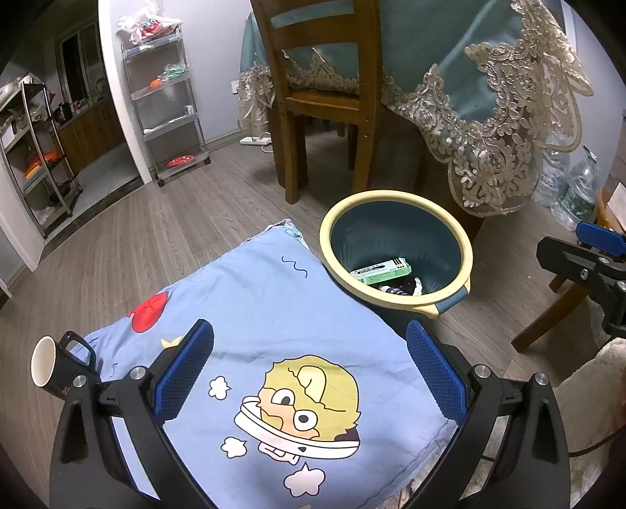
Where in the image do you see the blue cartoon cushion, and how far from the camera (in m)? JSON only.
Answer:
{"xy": [274, 313], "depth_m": 0.319}

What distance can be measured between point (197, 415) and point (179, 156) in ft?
4.617

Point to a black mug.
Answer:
(55, 370)

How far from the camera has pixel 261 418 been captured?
227mm

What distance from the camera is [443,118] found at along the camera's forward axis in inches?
13.23

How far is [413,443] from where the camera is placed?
0.186 metres

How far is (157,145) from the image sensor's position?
1.076 m

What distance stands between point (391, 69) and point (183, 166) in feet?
3.959

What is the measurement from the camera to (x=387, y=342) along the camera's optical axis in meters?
0.275

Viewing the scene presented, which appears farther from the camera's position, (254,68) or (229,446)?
(254,68)

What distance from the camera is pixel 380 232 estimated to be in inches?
19.72

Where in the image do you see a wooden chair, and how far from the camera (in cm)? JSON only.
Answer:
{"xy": [325, 98], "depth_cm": 52.8}

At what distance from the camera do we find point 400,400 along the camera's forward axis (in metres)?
0.225

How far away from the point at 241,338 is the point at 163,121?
136.4cm

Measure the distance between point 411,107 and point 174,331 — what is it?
57.7 centimetres

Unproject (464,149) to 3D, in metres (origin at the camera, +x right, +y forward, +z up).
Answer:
(0.270, 0.329, 0.187)

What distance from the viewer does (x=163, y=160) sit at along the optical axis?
1162 millimetres

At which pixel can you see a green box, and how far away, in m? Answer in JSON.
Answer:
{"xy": [382, 271], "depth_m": 0.496}

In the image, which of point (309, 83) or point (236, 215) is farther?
point (236, 215)

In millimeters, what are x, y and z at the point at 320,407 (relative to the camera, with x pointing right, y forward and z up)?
(11, 234, -171)

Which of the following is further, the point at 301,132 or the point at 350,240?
the point at 301,132
